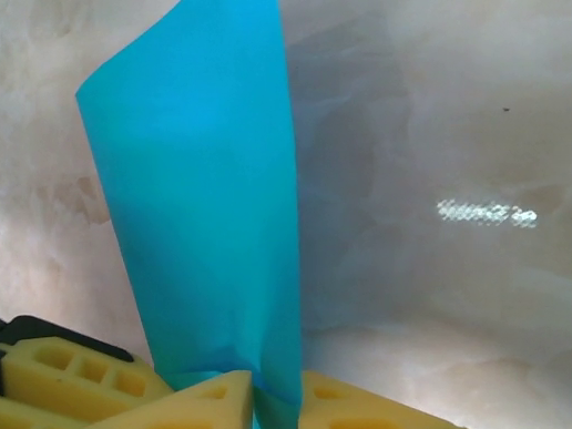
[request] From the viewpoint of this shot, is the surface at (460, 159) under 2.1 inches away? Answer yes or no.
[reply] no
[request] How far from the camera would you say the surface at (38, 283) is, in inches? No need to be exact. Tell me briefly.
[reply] The surface at (38, 283) has a depth from the camera of 8 inches.
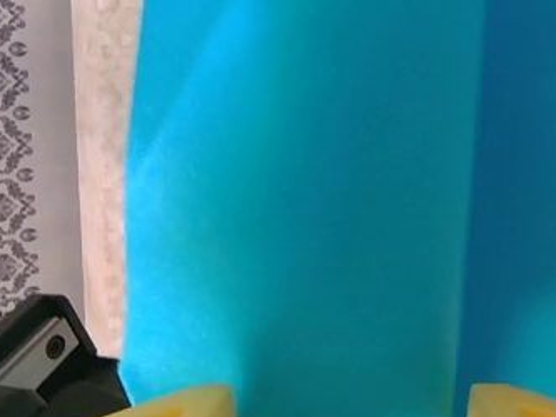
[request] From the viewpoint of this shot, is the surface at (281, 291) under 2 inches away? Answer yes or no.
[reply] no
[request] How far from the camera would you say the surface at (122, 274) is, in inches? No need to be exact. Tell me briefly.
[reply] The surface at (122, 274) has a depth from the camera of 19 inches.
